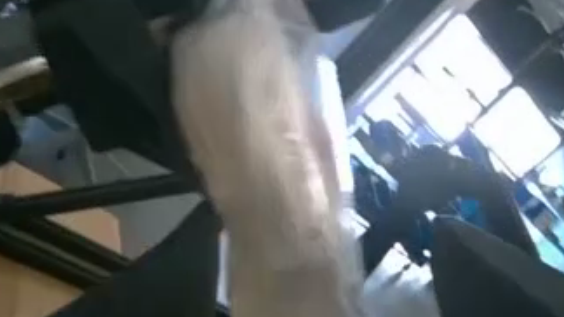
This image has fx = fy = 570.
Operator: Which is farther away in this picture, the point at [380, 117] or the point at [114, 75]?
Robot: The point at [380, 117] is farther.
Operator: Which is farther away in this picture, the point at [169, 305] or the point at [500, 84]?
Robot: The point at [500, 84] is farther.
Operator: Which is farther away in this picture, the point at [141, 284] or the point at [21, 54]?
Robot: The point at [21, 54] is farther.
